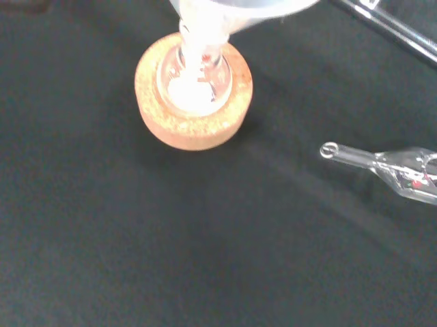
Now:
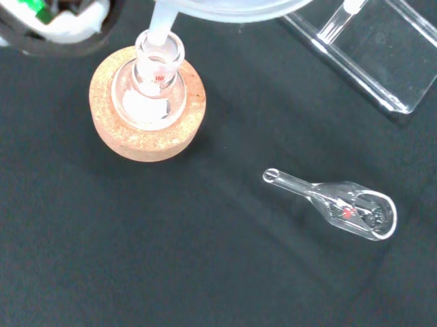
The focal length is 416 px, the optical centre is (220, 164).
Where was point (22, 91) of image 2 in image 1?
[69, 93]
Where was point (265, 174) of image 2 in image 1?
[322, 149]
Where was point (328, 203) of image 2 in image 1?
[395, 173]
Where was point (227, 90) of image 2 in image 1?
[272, 69]
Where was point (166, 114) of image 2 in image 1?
[213, 97]
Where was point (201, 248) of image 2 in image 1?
[263, 233]
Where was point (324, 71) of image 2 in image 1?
[372, 37]
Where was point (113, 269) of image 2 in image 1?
[176, 261]
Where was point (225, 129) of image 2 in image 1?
[274, 108]
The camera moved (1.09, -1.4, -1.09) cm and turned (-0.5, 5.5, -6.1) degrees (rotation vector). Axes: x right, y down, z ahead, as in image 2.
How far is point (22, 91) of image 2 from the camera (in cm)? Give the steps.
Match in image 1: (69, 93)
Lens distortion: small
Corrected for the turn = (69, 93) rotated by (0.5, -5.5, 6.1) degrees = (31, 68)
Parallax in y = 68 - 91 = -23 px
Pixels from centre = 68 - 164 = -96 px
Depth = (focal length * move down - pixels from centre * move ahead) / parallax = (416 * (-1.4) - (-96) * (-1.09)) / (-23) = (-582.4 - 104.64) / (-23) = -687.04 / (-23) = 29.9 cm
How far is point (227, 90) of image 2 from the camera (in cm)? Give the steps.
Match in image 1: (272, 69)
Lens distortion: small
Corrected for the turn = (272, 69) rotated by (0.5, -5.5, 6.1) degrees = (242, 70)
Parallax in y = 70 - 90 = -20 px
Pixels from centre = 70 - 164 = -94 px
Depth = (focal length * move down - pixels from centre * move ahead) / parallax = (416 * (-1.4) - (-94) * (-1.09)) / (-20) = (-582.4 - 102.46) / (-20) = -684.86 / (-20) = 34.2 cm
